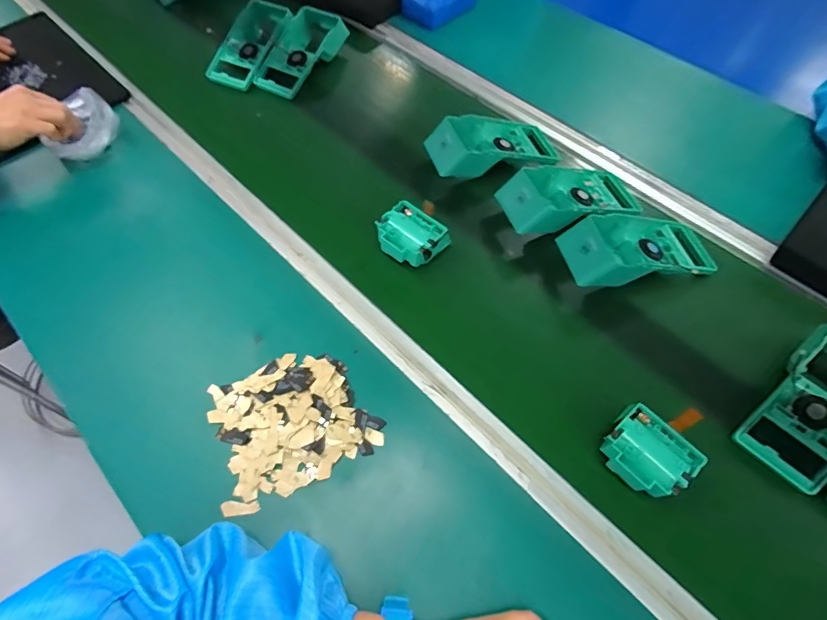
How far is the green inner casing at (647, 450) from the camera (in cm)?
40.6
